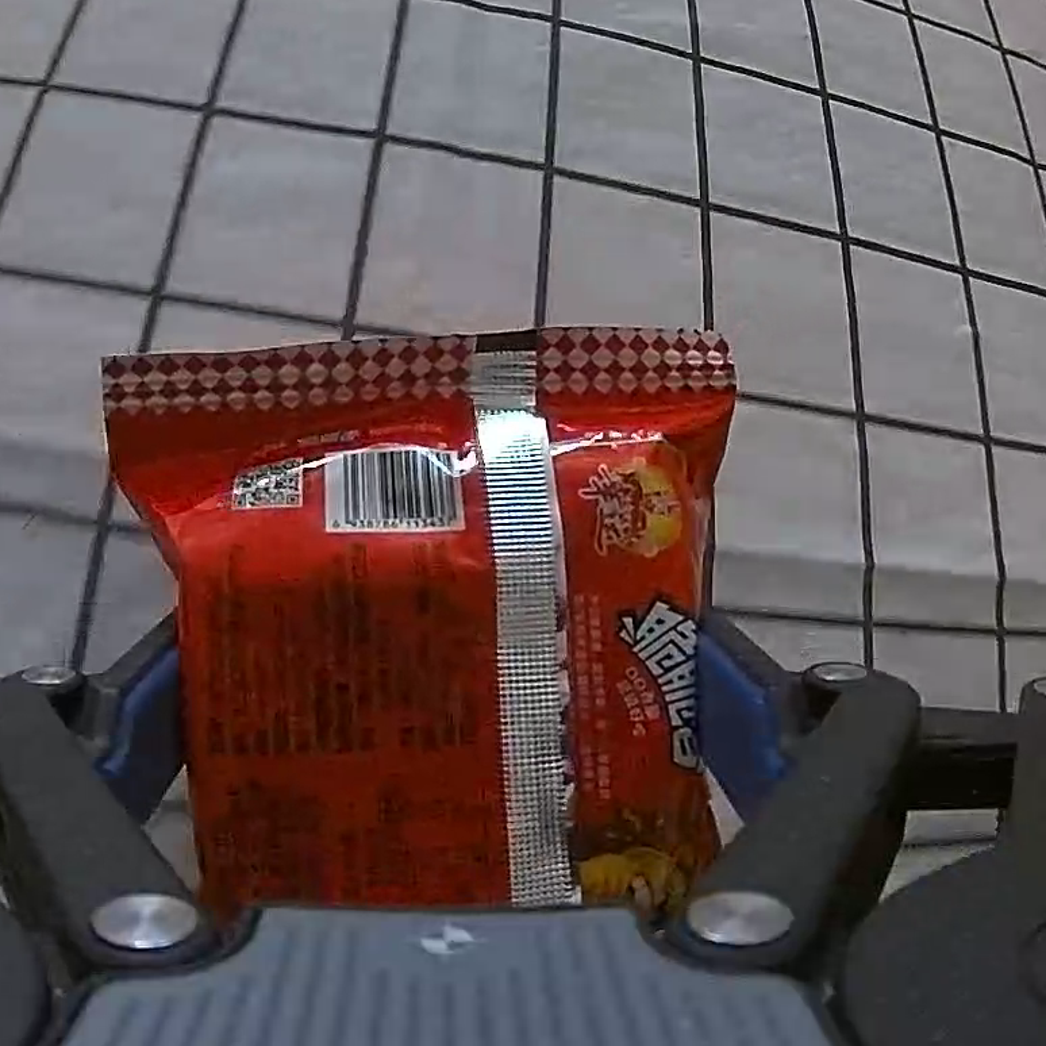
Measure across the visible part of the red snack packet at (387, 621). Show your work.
Real size ≈ 7.0 cm
Edge pixels: (176, 624), (703, 617)
Apparent size = √((703 − 176)² + (624 − 617)²) = 527 px
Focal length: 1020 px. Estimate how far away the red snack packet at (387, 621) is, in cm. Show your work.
Depth = focal length × real size / apparent size = 1020 × 7.0 / 527 = 13.5 cm
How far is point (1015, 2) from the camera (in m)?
0.29
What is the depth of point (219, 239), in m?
0.20
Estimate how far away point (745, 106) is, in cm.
24.4
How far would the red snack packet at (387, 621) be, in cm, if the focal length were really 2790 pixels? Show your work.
Depth = focal length × real size / apparent size = 2790 × 7.0 / 527 = 37.1 cm
